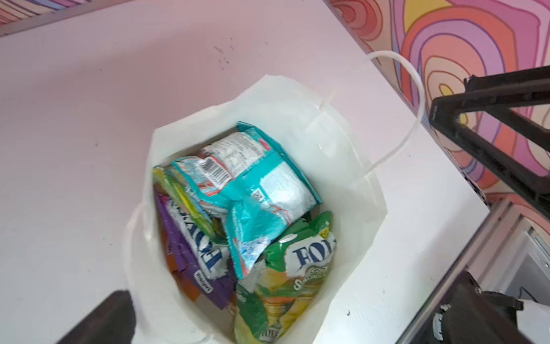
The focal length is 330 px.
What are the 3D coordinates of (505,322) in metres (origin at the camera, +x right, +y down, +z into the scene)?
(0.055, 0.033, 0.083)

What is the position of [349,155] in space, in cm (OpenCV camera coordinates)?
(7.6, -1.7, 33.2)

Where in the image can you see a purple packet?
[189, 247]

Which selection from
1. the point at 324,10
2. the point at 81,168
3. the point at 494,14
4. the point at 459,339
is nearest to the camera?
the point at 459,339

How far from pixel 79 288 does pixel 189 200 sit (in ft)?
0.747

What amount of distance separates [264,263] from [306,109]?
140 millimetres

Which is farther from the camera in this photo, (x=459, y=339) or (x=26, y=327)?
(x=26, y=327)

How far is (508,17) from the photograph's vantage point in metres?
0.517

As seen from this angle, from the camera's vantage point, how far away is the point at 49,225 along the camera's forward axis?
0.449 meters

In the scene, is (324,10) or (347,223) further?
(324,10)

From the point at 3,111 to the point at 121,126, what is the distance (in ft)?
0.501

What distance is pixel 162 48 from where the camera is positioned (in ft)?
1.880

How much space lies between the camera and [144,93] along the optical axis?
538mm

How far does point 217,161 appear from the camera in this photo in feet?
1.088

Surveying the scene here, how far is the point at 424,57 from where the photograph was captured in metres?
0.678

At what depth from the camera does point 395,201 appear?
0.617 metres

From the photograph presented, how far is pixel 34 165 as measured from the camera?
18.22 inches

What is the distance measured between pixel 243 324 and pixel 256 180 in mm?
130
